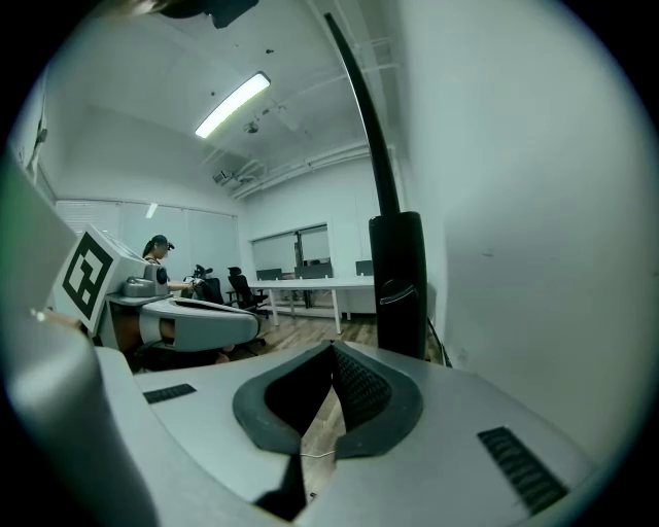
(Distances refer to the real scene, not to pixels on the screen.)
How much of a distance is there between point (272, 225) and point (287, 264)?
0.937 meters

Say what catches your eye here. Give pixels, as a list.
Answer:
- black frame post [399, 277]

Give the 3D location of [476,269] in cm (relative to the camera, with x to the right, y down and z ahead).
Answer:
(86.6, 4.0, 73.1)

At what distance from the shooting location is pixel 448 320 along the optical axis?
48.67 inches

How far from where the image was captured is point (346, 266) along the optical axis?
2.715m

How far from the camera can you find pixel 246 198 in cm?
364.4

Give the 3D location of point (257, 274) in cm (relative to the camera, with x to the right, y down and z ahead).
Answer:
(-177.8, 28.8, 355.5)

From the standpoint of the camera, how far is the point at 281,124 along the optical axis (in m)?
2.272

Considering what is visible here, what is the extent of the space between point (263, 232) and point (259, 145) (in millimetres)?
1938

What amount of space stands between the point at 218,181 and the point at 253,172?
86.0 centimetres

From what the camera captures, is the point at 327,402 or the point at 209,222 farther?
the point at 209,222

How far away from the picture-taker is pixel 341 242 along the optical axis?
273.5 cm

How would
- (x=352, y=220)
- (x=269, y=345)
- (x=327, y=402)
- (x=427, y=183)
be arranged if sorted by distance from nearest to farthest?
(x=327, y=402) → (x=427, y=183) → (x=269, y=345) → (x=352, y=220)

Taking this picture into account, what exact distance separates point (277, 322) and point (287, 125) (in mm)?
3736

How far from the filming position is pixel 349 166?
2.634 meters

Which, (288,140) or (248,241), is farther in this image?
(248,241)

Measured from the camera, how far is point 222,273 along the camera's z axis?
2987 mm

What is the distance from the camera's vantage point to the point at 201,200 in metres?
2.619
